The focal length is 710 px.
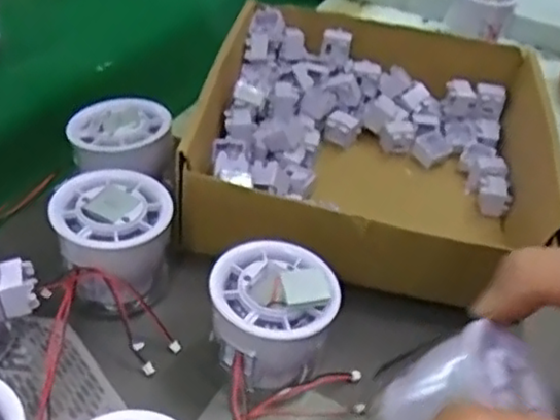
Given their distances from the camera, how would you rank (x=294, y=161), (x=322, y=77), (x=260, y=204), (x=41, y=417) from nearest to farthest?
1. (x=41, y=417)
2. (x=260, y=204)
3. (x=294, y=161)
4. (x=322, y=77)

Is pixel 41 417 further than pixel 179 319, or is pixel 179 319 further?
pixel 179 319

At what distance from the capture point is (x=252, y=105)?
444 millimetres

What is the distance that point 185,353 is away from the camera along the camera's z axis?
0.348 metres

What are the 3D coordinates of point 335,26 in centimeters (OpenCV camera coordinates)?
(3.9, -12.9, 49.9)

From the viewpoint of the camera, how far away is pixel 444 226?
1.537ft

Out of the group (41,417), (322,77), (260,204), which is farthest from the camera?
(322,77)

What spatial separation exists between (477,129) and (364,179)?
8.8 centimetres

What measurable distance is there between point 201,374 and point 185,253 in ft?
0.269

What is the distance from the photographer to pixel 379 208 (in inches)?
18.96

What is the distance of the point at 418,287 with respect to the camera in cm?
37.8

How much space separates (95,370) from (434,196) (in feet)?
0.829

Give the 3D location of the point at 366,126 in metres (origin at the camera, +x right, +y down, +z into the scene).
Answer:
(0.060, -0.058, 0.495)

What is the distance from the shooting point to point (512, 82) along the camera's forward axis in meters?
0.502

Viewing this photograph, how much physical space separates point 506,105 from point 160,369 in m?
0.312

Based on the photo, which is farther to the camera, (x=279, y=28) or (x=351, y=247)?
(x=279, y=28)

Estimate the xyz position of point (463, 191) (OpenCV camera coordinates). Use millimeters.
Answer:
(123, -12, 477)

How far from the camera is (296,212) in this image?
0.359m

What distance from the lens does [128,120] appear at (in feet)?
1.326

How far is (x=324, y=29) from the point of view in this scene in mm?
501

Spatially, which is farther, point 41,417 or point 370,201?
point 370,201

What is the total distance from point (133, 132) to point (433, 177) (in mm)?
208

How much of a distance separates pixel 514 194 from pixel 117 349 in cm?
25.8
